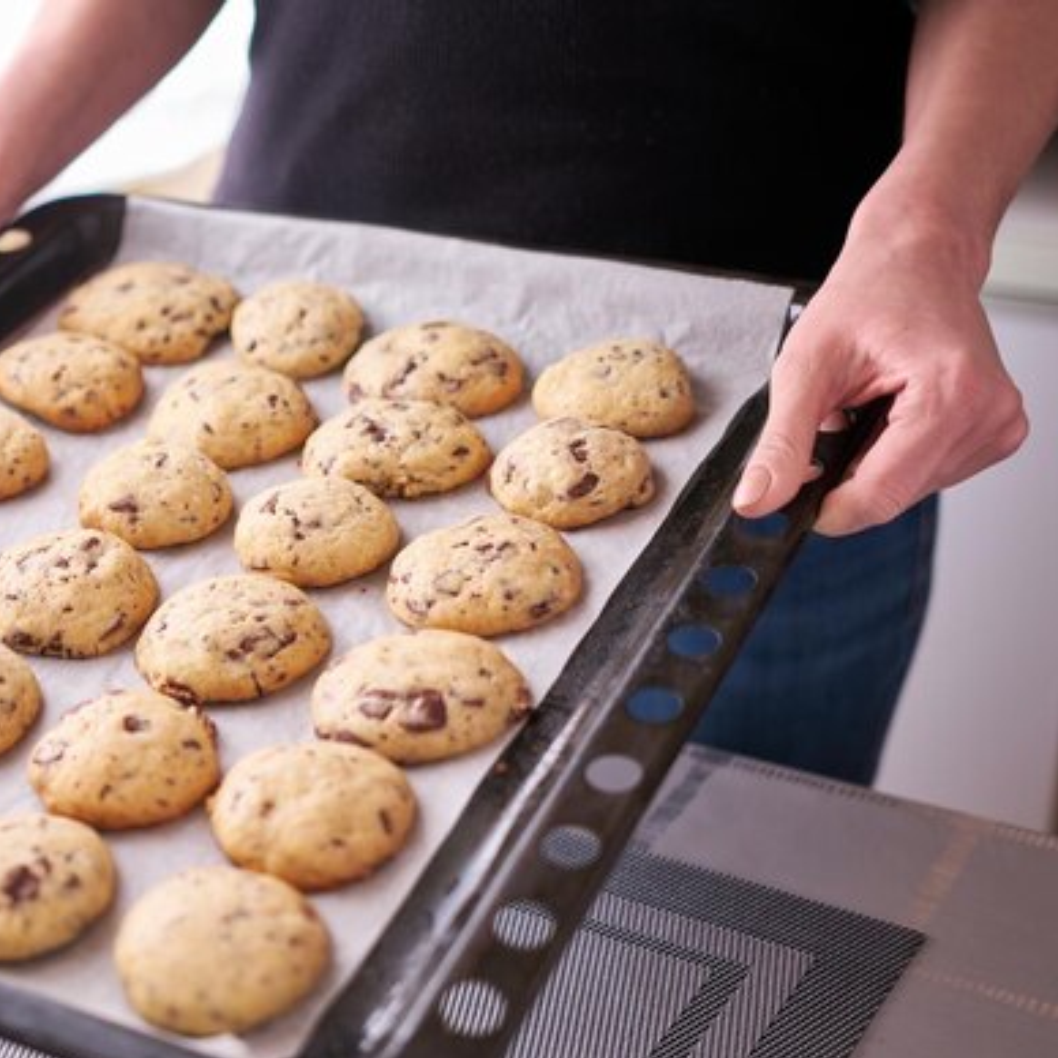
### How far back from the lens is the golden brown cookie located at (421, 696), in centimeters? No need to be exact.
The golden brown cookie located at (421, 696) sits about 81 centimeters away.

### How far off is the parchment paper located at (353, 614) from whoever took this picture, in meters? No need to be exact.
Somewhere near 0.89 meters.

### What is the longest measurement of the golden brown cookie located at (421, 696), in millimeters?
Around 64 millimeters, longest side.

